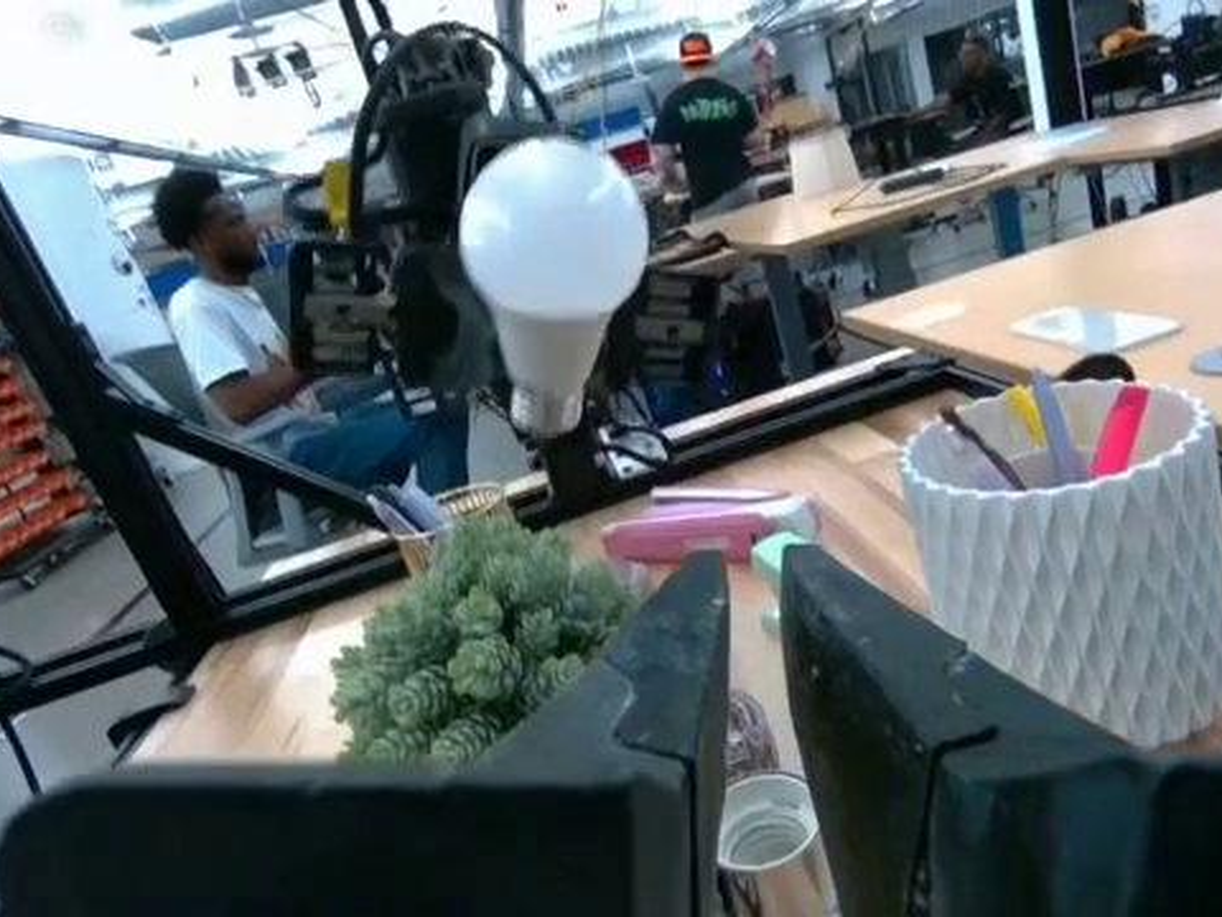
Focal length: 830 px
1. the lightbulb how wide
Roughly 5.2cm.
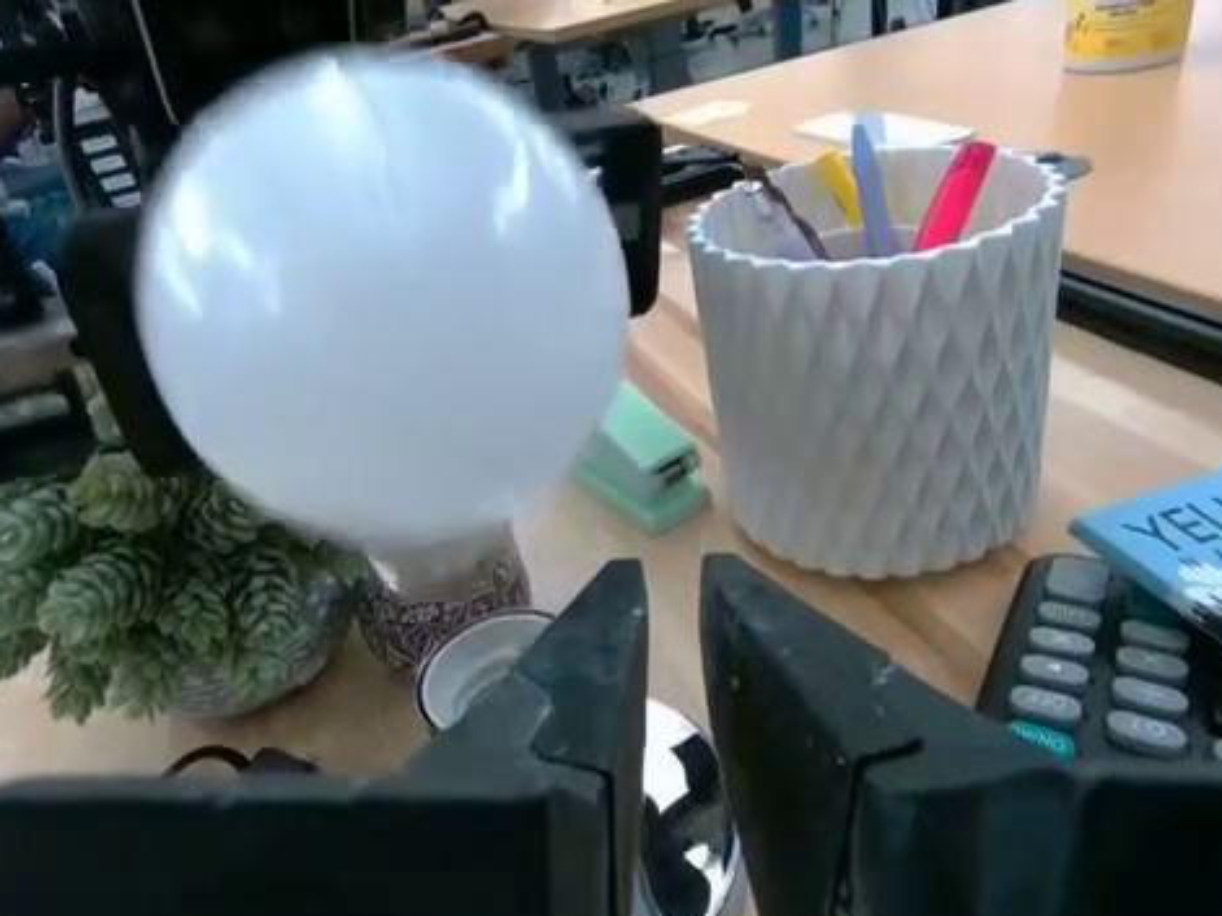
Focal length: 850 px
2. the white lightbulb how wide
Roughly 5.7cm.
